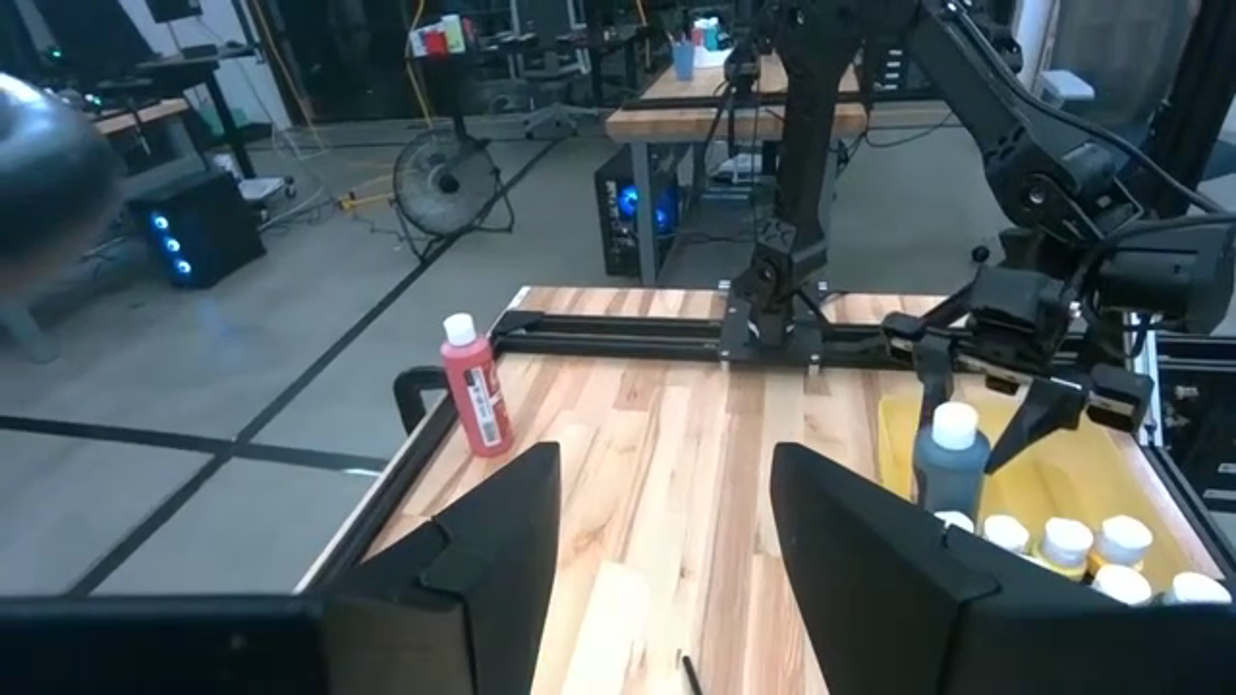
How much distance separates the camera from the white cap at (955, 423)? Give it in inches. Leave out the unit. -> 17.1
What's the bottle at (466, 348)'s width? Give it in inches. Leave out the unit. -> 1.9
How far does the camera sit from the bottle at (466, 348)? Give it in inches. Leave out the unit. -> 24.6
